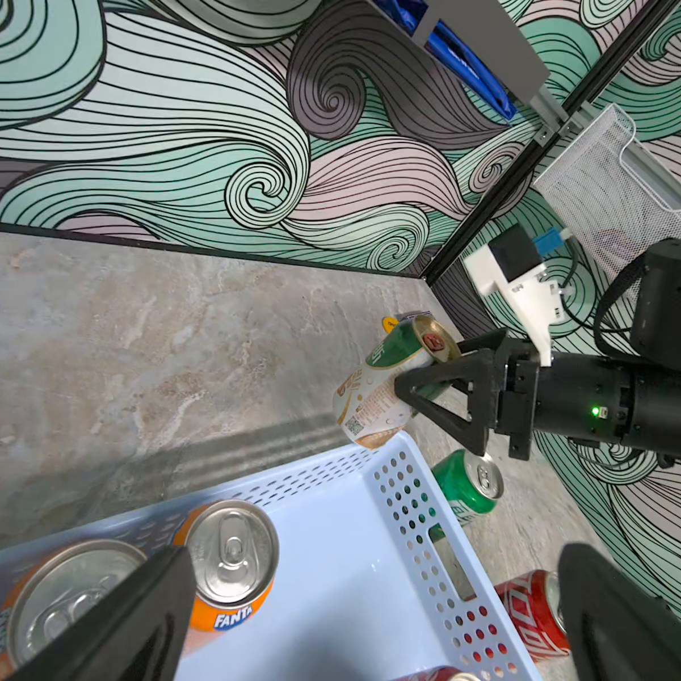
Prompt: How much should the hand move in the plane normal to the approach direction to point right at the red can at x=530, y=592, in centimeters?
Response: 14.4 cm to the right, then 25.8 cm down

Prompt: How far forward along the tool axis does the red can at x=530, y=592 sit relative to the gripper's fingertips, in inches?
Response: 6.1 in

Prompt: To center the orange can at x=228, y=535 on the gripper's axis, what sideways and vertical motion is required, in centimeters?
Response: 8.4 cm to the left, then 10.1 cm down

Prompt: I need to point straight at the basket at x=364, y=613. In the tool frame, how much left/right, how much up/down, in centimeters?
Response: 0.9 cm to the left, then 27.7 cm down

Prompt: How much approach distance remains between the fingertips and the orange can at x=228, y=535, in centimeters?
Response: 8.8 cm

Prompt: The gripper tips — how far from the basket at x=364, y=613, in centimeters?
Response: 31.4 cm

